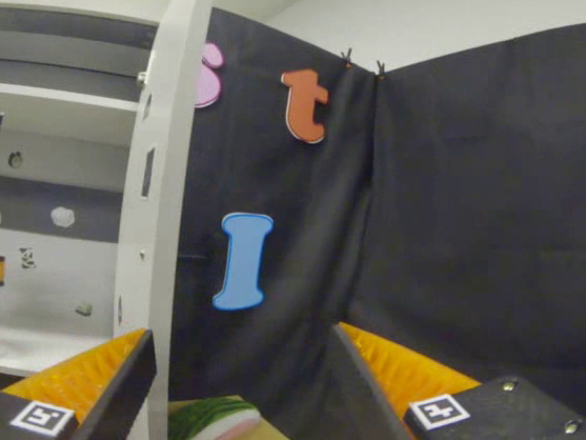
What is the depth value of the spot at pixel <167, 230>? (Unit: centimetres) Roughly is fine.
21 centimetres.
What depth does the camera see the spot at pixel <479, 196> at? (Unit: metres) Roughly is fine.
0.79 metres.
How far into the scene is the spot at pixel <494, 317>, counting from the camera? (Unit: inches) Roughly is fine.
27 inches.
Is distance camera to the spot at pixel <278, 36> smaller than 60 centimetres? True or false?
False.
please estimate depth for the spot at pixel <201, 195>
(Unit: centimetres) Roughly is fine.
80 centimetres.
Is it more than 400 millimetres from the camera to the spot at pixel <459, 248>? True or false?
True.
